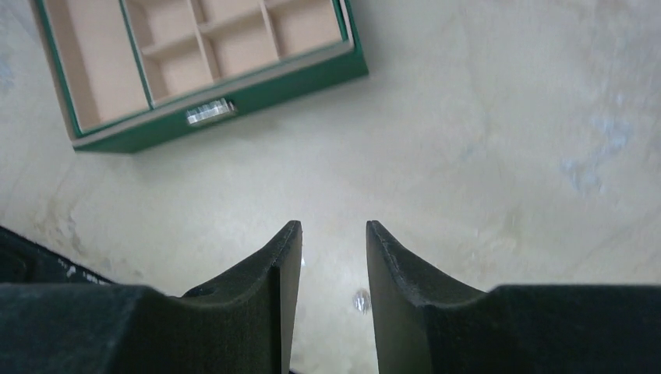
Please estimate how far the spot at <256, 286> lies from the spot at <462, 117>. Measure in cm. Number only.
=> 23.2
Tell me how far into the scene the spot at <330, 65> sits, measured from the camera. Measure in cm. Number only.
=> 22.8
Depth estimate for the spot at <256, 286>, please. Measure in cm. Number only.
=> 7.7
